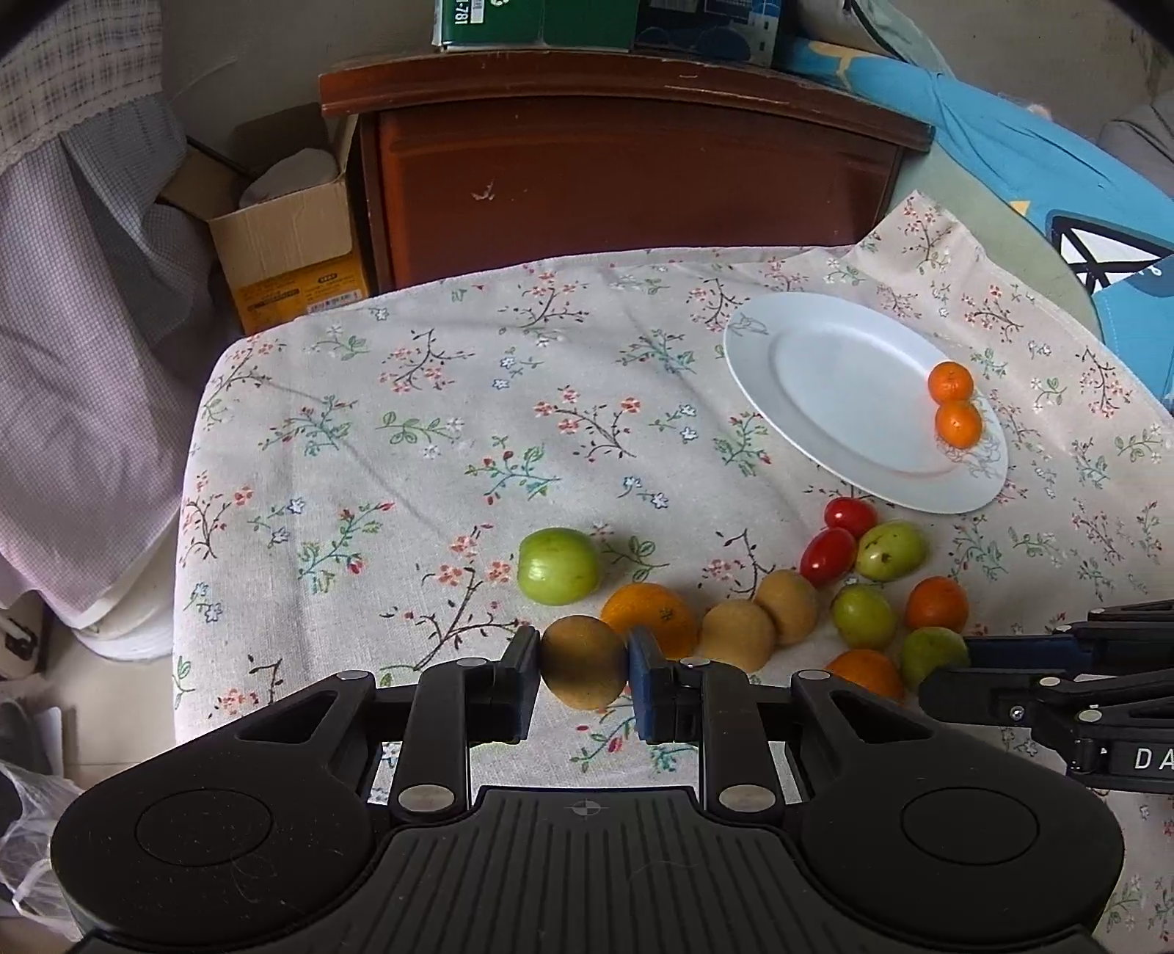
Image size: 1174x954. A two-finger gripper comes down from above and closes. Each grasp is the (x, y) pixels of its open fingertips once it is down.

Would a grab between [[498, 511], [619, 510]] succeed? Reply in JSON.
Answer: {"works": false, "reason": "misses"}

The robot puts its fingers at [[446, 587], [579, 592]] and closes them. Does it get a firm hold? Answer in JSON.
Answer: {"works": false, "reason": "finger_hits_object"}

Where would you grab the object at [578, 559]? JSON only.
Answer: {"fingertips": [[492, 578], [624, 580]]}

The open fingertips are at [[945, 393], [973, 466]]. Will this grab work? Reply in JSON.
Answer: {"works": false, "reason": "blocked"}

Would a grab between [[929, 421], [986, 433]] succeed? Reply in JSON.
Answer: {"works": true}

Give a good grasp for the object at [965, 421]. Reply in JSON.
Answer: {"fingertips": [[917, 416], [996, 437]]}

